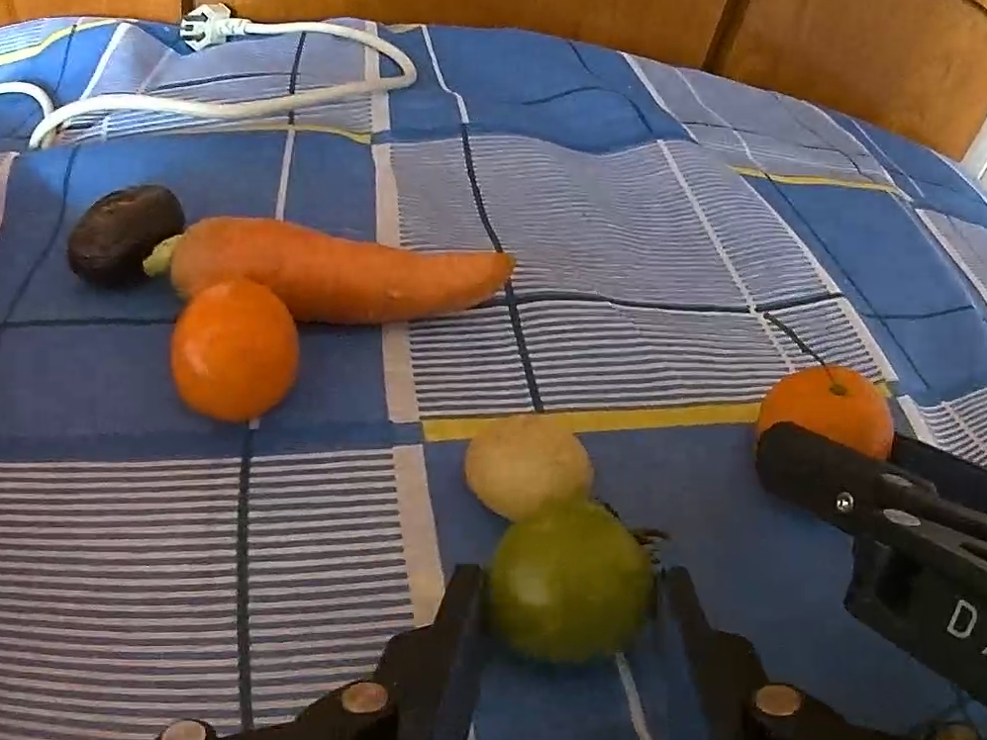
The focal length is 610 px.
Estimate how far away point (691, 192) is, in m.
0.254
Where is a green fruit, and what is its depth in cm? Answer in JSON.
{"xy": [568, 581], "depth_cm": 10.9}
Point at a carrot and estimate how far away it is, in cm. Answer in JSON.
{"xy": [341, 269], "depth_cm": 15.7}
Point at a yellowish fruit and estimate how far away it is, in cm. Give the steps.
Location: (527, 462)
Edges: (467, 484), (581, 441)
Apparent size = sqrt((581 - 467)^2 + (484 - 441)^2) = 122 px
Real size: about 2.8 cm
Distance from the camera = focal length * real size / apparent size = 610 * 2.8 / 122 = 14.0 cm
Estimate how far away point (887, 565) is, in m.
0.085
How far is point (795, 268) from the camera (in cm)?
23.6
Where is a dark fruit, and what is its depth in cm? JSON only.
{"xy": [124, 231], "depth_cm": 14.6}
